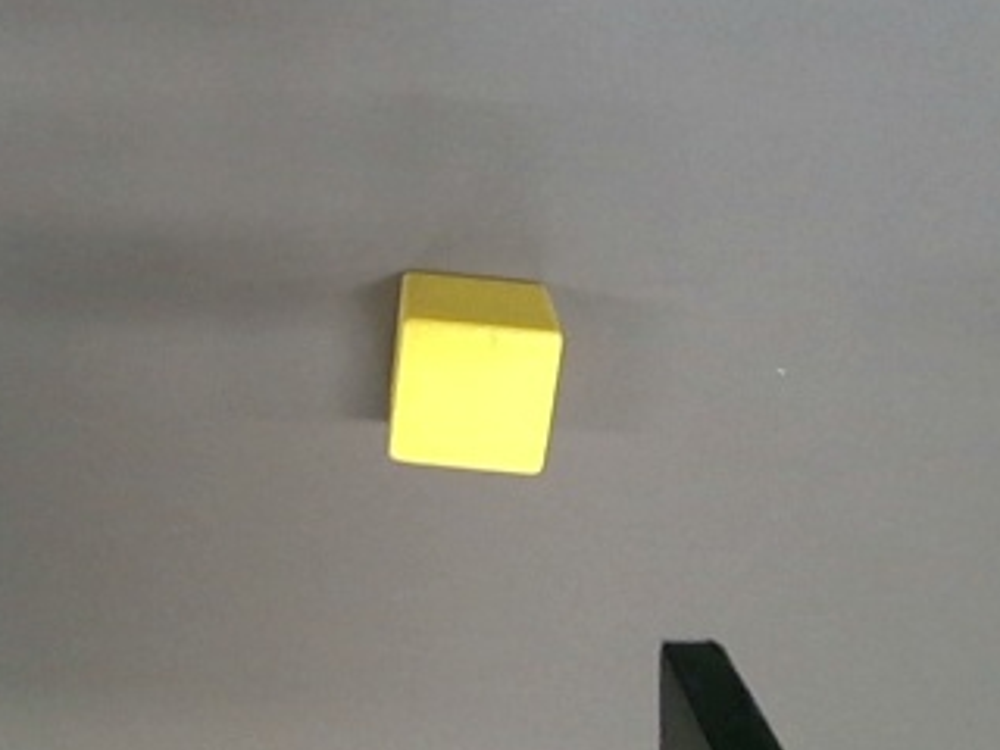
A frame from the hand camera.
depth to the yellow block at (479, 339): 37.2 cm
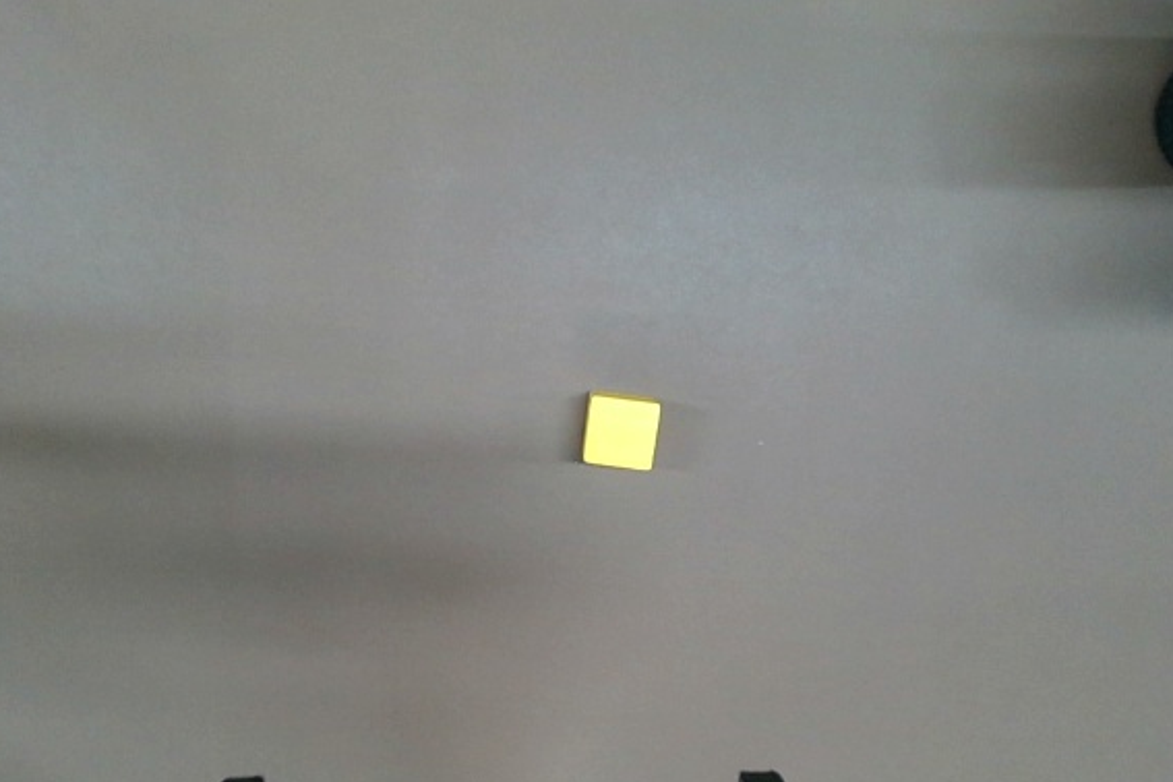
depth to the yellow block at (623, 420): 56.9 cm
